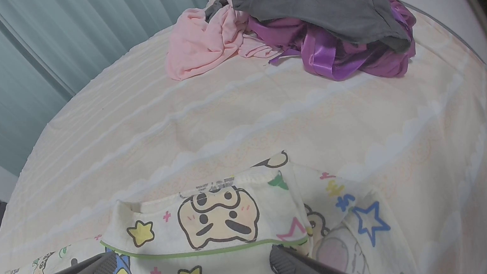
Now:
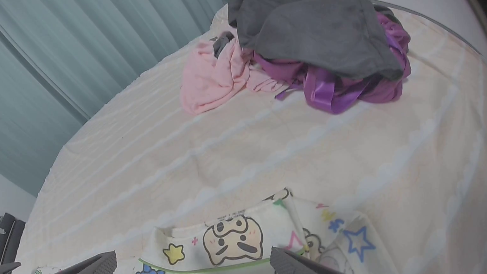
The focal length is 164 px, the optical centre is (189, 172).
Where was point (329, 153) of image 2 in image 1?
[331, 118]
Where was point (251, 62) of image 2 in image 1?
[245, 32]
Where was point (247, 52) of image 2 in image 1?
[241, 19]
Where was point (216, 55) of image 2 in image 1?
[207, 20]
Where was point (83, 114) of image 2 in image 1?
[69, 91]
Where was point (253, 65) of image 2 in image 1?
[247, 34]
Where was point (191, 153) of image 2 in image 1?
[171, 118]
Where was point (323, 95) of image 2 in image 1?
[323, 59]
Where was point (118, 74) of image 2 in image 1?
[107, 49]
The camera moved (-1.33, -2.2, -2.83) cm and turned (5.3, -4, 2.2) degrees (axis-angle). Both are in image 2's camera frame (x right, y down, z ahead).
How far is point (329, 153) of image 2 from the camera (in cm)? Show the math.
Match in image 1: (331, 118)
Lens distortion: too large to triangulate
Depth by eye ≈ 13.0 cm
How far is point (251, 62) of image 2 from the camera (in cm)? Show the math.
Match in image 1: (245, 32)
Lens distortion: too large to triangulate
Depth by eye ≈ 27.3 cm
